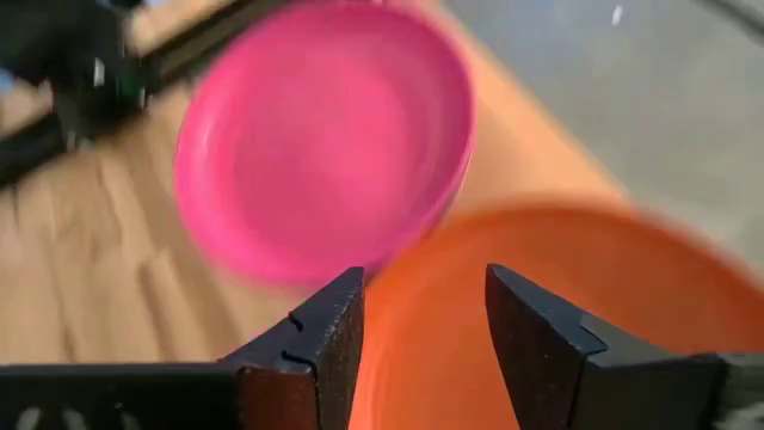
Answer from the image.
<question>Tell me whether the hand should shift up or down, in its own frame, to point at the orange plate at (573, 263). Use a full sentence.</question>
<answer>To aim directly at the orange plate at (573, 263), the end effector must shift, in its own frame, down.</answer>
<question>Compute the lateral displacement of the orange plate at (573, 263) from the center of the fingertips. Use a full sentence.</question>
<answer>The left-right offset of the orange plate at (573, 263) with respect to the end effector is 3.1 inches to the right.</answer>
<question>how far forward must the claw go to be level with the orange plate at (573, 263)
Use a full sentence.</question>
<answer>Along where the gripper points, the separation between its tips and the orange plate at (573, 263) is 2.8 inches.</answer>
